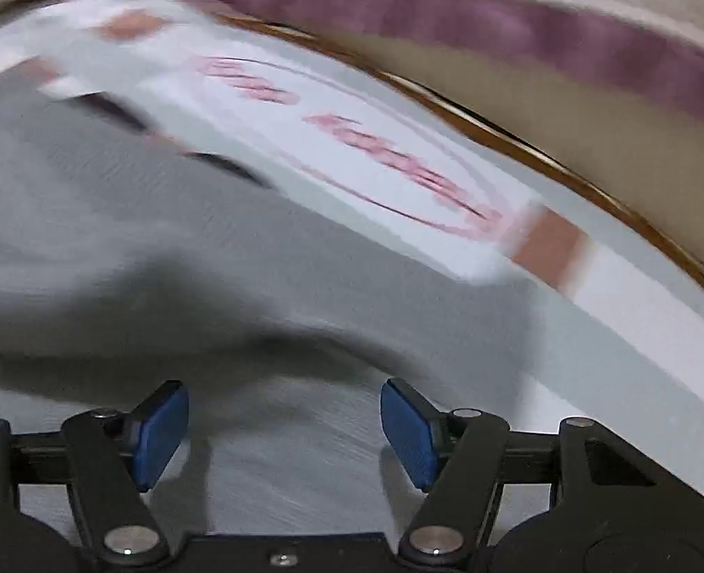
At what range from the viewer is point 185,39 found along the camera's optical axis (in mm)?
404

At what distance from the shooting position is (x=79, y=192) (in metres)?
0.257

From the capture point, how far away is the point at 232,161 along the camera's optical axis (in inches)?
12.02

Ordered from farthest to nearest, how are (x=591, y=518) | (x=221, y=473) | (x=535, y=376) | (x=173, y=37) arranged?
(x=173, y=37) → (x=535, y=376) → (x=221, y=473) → (x=591, y=518)

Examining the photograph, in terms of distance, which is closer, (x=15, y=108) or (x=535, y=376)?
(x=535, y=376)

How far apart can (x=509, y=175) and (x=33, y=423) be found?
1.042 ft

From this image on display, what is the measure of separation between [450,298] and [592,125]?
187 mm

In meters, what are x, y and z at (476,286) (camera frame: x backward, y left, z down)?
(-0.272, -0.067, 0.000)

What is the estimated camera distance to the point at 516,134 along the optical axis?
0.375 meters

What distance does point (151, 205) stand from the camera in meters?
0.259

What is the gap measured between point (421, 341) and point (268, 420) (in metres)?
0.087

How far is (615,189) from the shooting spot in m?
0.351

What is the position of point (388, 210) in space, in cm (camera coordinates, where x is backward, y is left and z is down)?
(-29.8, -2.2, -4.3)

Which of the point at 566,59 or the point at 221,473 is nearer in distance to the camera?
the point at 221,473

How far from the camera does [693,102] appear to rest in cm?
27.2

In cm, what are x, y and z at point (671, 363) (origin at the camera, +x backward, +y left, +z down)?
(-26.5, -19.3, 4.6)

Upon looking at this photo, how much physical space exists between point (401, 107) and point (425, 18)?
7.3cm

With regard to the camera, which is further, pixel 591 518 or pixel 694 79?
pixel 694 79

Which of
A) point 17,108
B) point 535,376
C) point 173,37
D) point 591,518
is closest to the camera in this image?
point 591,518

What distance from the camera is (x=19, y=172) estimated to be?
10.16 inches

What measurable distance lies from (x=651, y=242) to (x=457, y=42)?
0.203 meters

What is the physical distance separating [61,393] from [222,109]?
9.46 inches

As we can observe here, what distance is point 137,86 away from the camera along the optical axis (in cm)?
35.3
